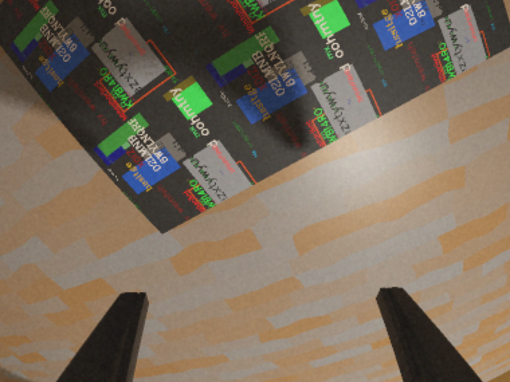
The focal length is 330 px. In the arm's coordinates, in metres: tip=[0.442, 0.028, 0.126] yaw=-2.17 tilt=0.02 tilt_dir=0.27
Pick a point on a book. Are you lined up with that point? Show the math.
Book: at (239, 50)
Going straight down, the gripper lands at: (256, 175)
Error right in the picture ≈ -0.009 m
Error up in the picture ≈ 0.071 m
Picture right, in the arm's axes = (cos(yaw), sin(yaw)) = (cos(-2.17), sin(-2.17)) = (-0.564, -0.826)
Picture up, in the arm's axes = (-sin(yaw), cos(yaw)) = (0.826, -0.564)
Move = error right × picture right + error up × picture up = -0.009 × (-0.564, -0.826) + 0.071 × (0.826, -0.564) = (0.064, -0.033) m
Target = tip + move = (0.442, 0.028) + (0.064, -0.033) = (0.506, -0.005) m
Distance to move = √(0.064² + (-0.033)²) = 0.072 m
Lined up (within 0.02 m)? 0.072 ≥ 0.02, so no
